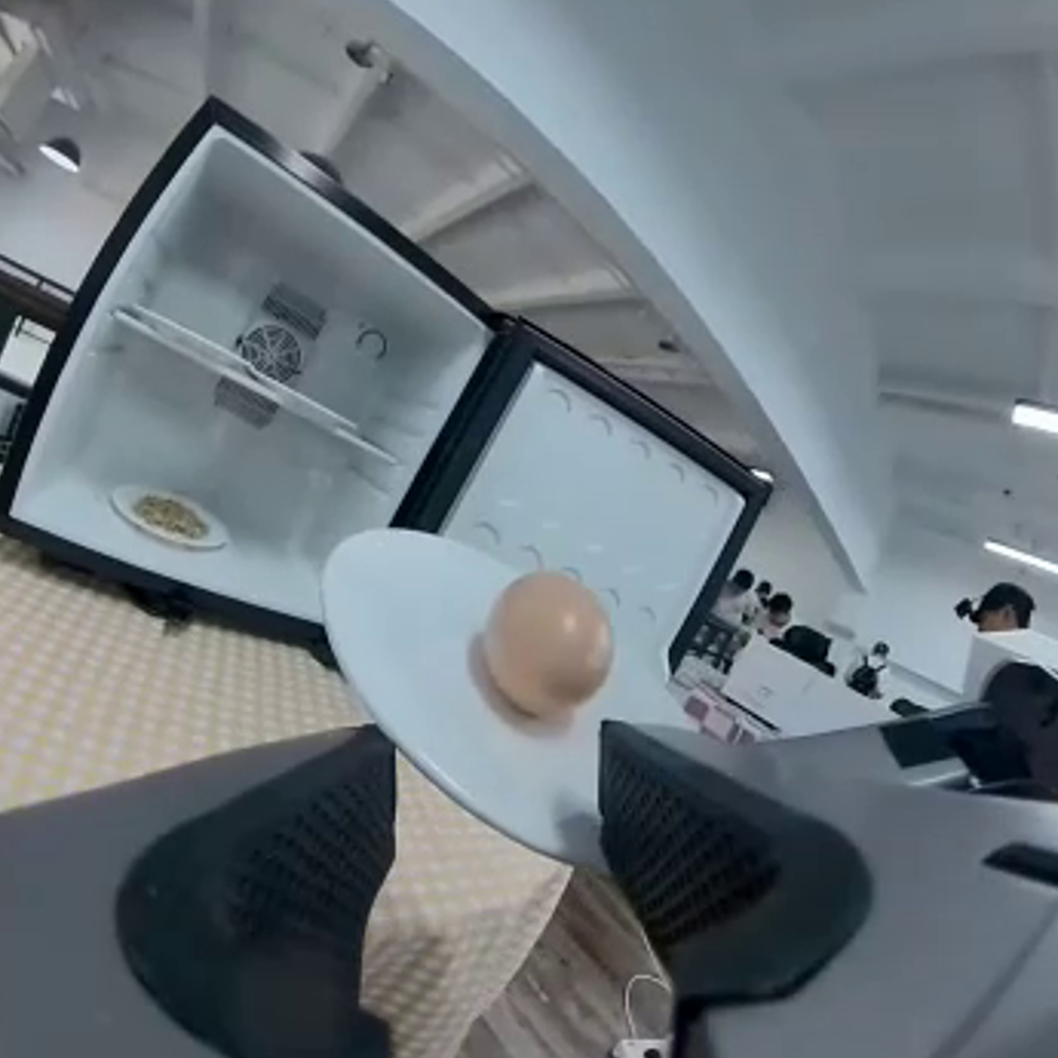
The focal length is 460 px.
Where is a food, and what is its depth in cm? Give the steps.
Location: (541, 639)
Opposite edges: (500, 598), (593, 691)
Span in pixels = sqrt((593 - 500)**2 + (691 - 598)**2) = 132 px
Physical span ~ 3.6 cm
Distance from the camera = focal length * physical span / span in pixels = 460 * 3.6 / 132 = 12.5 cm
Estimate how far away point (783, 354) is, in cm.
234.1
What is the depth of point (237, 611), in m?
0.47
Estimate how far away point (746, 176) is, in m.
1.85
